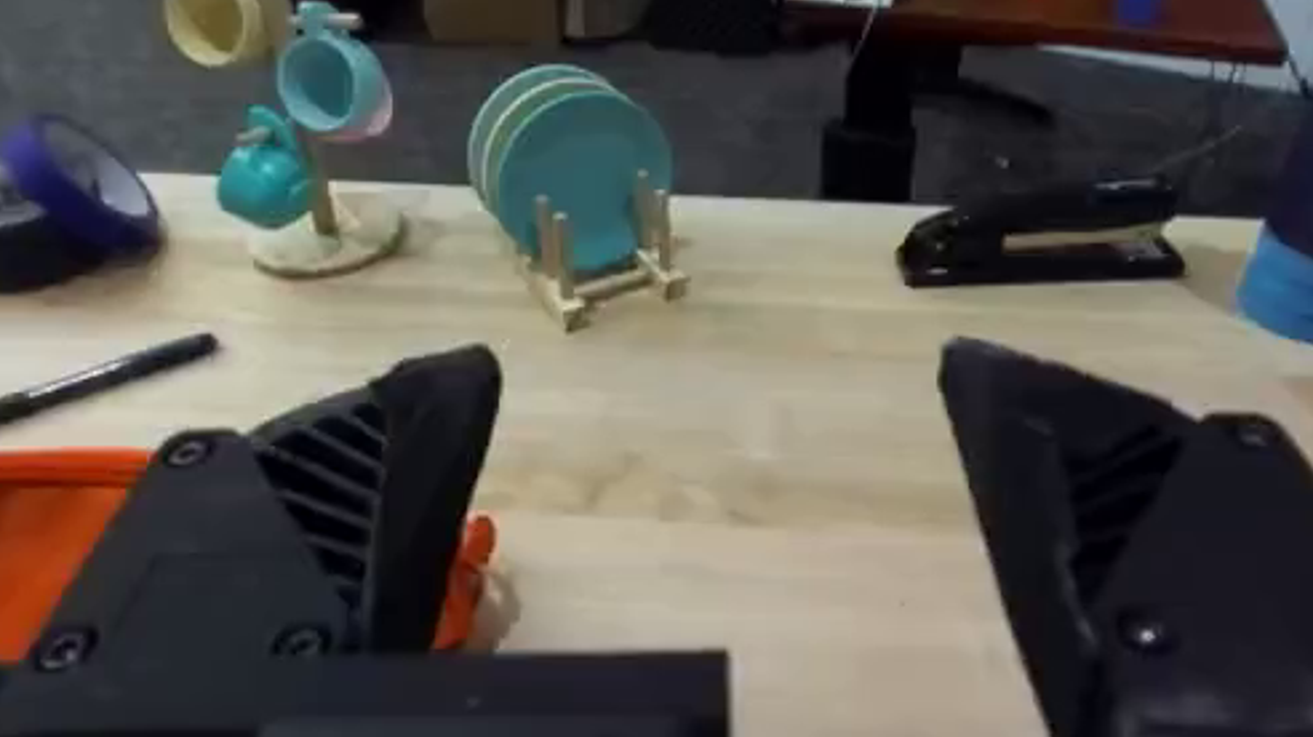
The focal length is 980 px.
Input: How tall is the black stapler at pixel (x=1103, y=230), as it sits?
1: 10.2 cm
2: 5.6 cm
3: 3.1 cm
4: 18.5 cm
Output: 2
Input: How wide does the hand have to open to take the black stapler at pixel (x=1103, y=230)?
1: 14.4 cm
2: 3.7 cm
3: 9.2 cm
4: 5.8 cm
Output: 4
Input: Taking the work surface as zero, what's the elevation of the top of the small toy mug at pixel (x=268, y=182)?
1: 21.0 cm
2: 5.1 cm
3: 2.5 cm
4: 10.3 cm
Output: 4
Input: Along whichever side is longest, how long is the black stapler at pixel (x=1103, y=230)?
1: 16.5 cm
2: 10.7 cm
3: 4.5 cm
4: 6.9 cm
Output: 1
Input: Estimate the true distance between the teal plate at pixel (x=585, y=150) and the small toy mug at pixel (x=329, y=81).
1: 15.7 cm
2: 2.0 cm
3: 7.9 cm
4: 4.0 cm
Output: 1
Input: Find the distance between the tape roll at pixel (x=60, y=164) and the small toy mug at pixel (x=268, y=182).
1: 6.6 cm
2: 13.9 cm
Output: 2
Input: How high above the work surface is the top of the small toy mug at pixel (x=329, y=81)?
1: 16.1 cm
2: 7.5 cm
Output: 1
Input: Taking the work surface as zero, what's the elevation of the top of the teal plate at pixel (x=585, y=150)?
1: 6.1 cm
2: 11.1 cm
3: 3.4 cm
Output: 2
